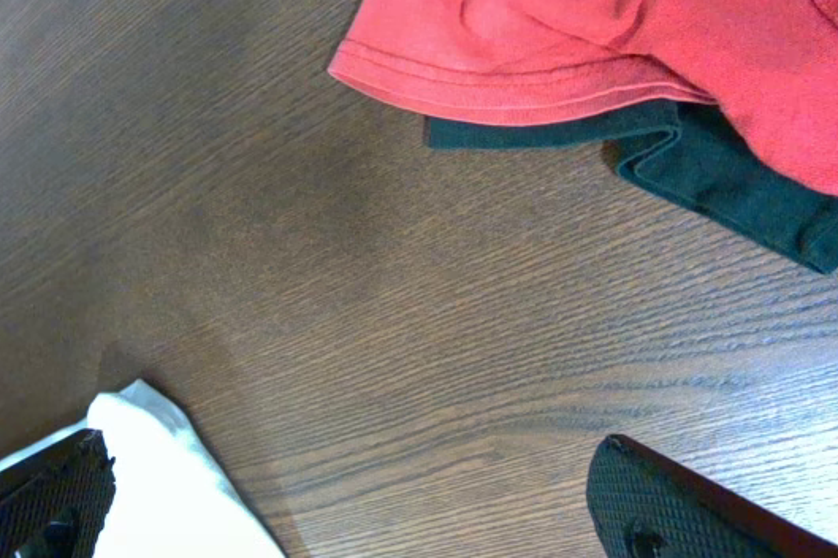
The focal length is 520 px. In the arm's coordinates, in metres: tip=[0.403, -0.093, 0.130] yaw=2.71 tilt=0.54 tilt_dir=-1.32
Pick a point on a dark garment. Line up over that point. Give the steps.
Dark garment: pixel (688, 160)
Spot straight below the gripper: (463, 347)
Error right in the image ≈ 0.081 m
Error up in the image ≈ 0.075 m
Image right, in the arm's axes = (cos(yaw), sin(yaw)) = (cos(2.71), sin(2.71)) = (-0.908, 0.418)
Image up, in the arm's axes = (-sin(yaw), cos(yaw)) = (-0.418, -0.908)
Move = error right · image right + error up · image up = 0.081 · (-0.908, 0.418) + 0.075 · (-0.418, -0.908) = (-0.105, -0.034) m
Goal = tip + move = (0.403, -0.093) + (-0.105, -0.034) = (0.298, -0.127) m
Distance to move = √((-0.105)² + (-0.034)²) = 0.110 m
Lined up to begin with (within 0.02 m)? 0.110 ≥ 0.02, so no
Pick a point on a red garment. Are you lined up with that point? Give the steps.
Red garment: pixel (490, 56)
Spot straight below the gripper: (463, 347)
Error right in the image ≈ 0.011 m
Error up in the image ≈ 0.120 m
Image right, in the arm's axes = (cos(yaw), sin(yaw)) = (cos(2.71), sin(2.71)) = (-0.908, 0.418)
Image up, in the arm's axes = (-sin(yaw), cos(yaw)) = (-0.418, -0.908)
Move = error right · image right + error up · image up = 0.011 · (-0.908, 0.418) + 0.120 · (-0.418, -0.908) = (-0.060, -0.104) m
Goal = tip + move = (0.403, -0.093) + (-0.060, -0.104) = (0.343, -0.197) m
Distance to move = √((-0.060)² + (-0.104)²) = 0.120 m
Lined up (within 0.02 m)? 0.120 ≥ 0.02, so no
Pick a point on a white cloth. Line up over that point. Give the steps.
White cloth: pixel (181, 515)
Spot straight below the gripper: (463, 347)
Error right in the image ≈ -0.154 m
Error up in the image ≈ -0.105 m
Image right, in the arm's axes = (cos(yaw), sin(yaw)) = (cos(2.71), sin(2.71)) = (-0.908, 0.418)
Image up, in the arm's axes = (-sin(yaw), cos(yaw)) = (-0.418, -0.908)
Move = error right · image right + error up · image up = -0.154 · (-0.908, 0.418) + (-0.105) · (-0.418, -0.908) = (0.184, 0.031) m
Goal = tip + move = (0.403, -0.093) + (0.184, 0.031) = (0.587, -0.062) m
Distance to move = √(0.184² + 0.031²) = 0.187 m
Lined up to begin with (within 0.02 m)? 0.187 ≥ 0.02, so no
